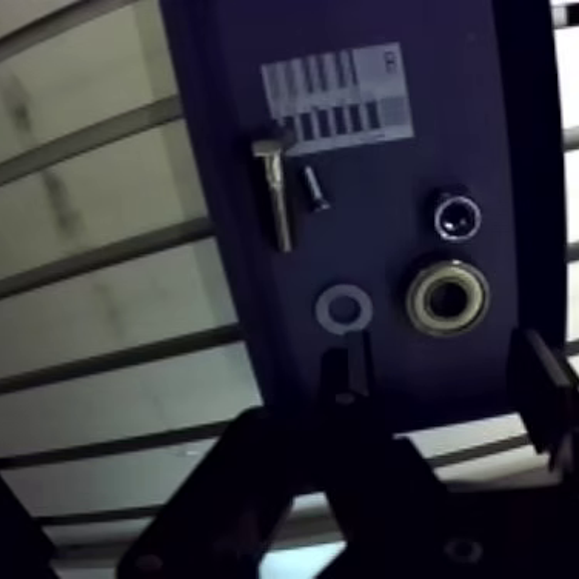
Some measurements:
Input: how long is the white label @ (336,91) actually, not in the image
(Unit: cm) A rough figure will do. Reply in plain English.
Output: It comes to about 5cm.
